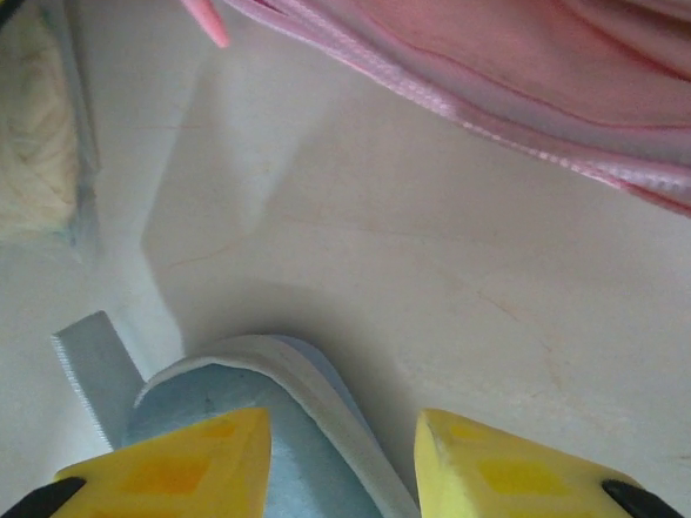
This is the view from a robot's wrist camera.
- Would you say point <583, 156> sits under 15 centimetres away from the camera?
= Yep.
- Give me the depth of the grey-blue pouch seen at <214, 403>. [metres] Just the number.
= 0.132
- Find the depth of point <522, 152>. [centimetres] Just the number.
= 12.1
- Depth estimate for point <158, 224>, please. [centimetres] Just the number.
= 16.4
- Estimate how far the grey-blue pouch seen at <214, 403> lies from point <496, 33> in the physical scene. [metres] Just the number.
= 0.125
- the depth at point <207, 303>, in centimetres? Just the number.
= 16.5
